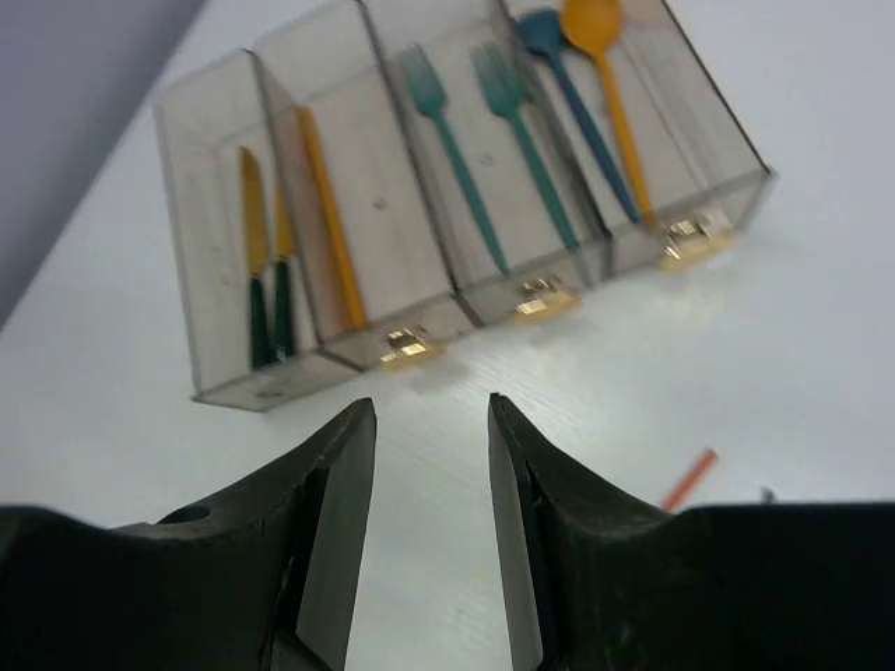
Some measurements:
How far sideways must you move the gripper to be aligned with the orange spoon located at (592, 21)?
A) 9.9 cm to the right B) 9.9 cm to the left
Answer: A) 9.9 cm to the right
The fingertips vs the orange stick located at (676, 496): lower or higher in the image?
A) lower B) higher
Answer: B) higher
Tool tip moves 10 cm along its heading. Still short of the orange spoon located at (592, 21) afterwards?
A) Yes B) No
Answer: A) Yes
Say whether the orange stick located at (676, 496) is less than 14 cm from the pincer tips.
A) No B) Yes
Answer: A) No
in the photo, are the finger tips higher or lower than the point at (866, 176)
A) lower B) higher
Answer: A) lower
